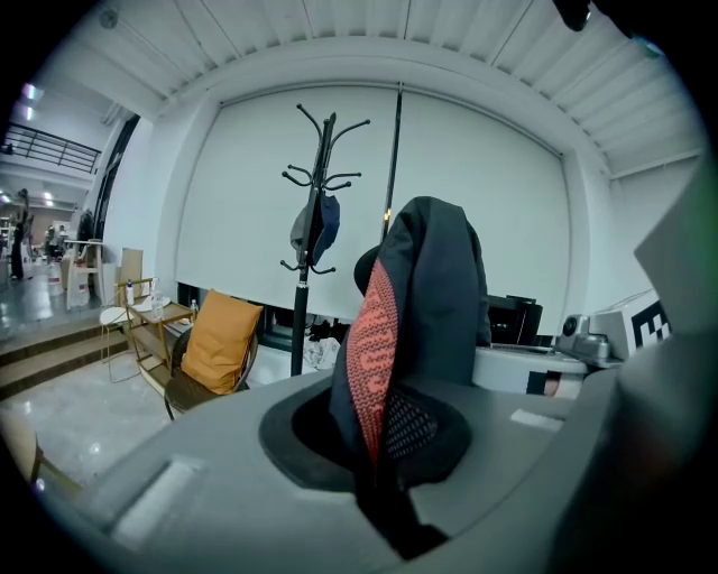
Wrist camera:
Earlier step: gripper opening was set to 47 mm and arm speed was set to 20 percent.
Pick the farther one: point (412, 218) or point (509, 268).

point (509, 268)

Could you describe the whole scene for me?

This is a wide fisheye view of a bright indoor space with white walls and a ribbed white ceiling. A dark garment with a red patterned section is draped in the foreground, with a black coat rack behind it. To the left there is a seat with an orange-brown cushion, a small table, and steps leading to another area where people can be seen.

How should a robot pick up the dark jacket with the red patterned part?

Grip a fold of the fabric gently and lift slowly so it doesn't snag on what it is draped over.

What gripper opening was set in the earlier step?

47 mm

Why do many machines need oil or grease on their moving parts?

Lubrication reduces friction and wear, so the parts move smoothly and last longer.

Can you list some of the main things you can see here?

Coat rack, dark jacket, cushion, chairs, small table, steps

